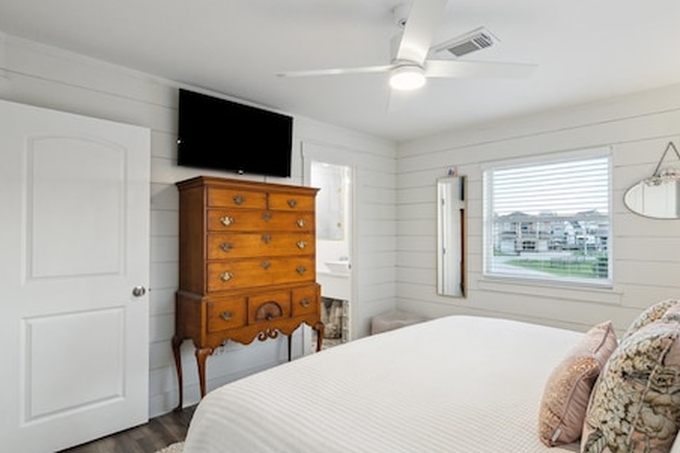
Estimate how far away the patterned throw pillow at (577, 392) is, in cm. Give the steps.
Edges: (597, 325), (549, 447)
Real span ≈ 38.2 cm
Span in the image = √((597 − 549)² + (447 − 325)²) = 131 px
Focal length ≈ 420 px
Depth = focal length × real span / span in the image = 420 × 38.2 / 131 = 122.5 cm
